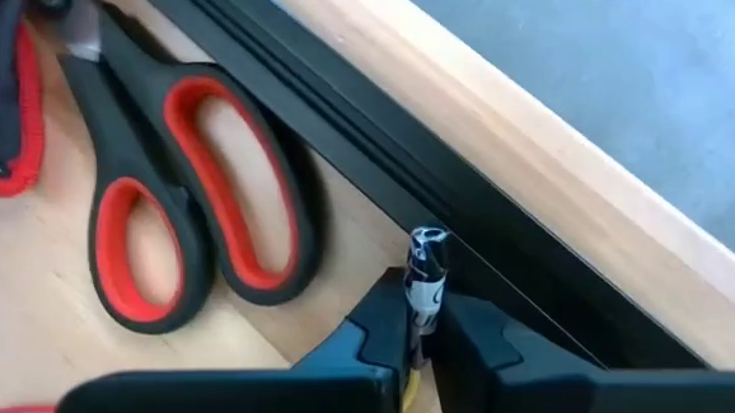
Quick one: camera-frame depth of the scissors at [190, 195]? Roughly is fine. 11 cm.
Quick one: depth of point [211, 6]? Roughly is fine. 11 cm.
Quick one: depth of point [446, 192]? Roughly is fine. 9 cm.
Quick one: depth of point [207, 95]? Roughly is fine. 11 cm.
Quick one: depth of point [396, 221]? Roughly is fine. 10 cm.
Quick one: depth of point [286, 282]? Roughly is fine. 10 cm.
